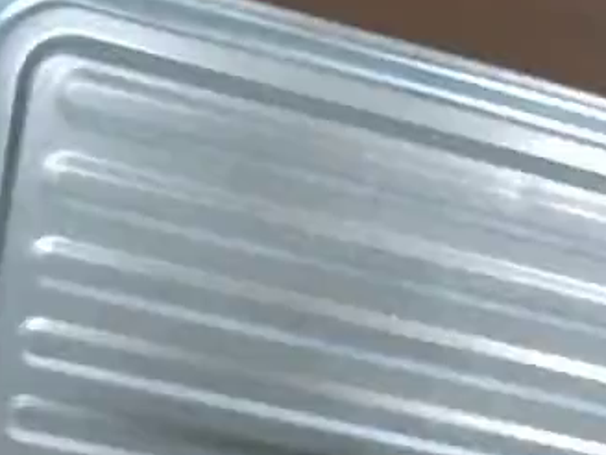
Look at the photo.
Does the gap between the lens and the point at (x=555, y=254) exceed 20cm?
no
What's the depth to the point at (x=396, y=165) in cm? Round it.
17cm
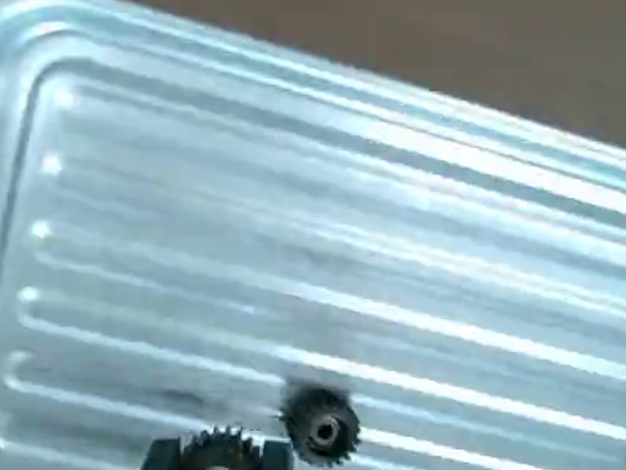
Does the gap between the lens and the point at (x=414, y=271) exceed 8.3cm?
yes
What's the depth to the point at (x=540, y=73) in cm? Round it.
19cm
